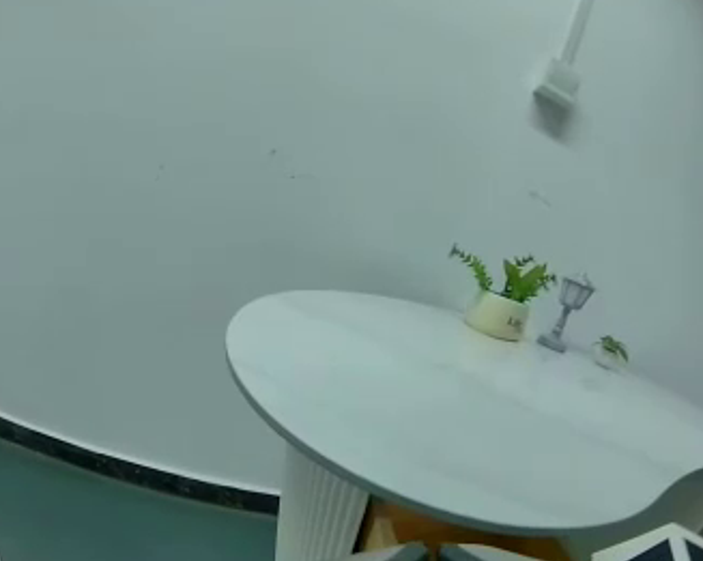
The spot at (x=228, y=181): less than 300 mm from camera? no
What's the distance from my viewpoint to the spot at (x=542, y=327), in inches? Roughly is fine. 28 in
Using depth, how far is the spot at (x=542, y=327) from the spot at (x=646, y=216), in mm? 443 mm
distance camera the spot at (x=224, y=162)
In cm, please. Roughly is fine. 73 cm
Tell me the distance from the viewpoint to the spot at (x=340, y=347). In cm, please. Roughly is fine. 33 cm
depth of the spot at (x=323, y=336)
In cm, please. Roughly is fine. 35 cm
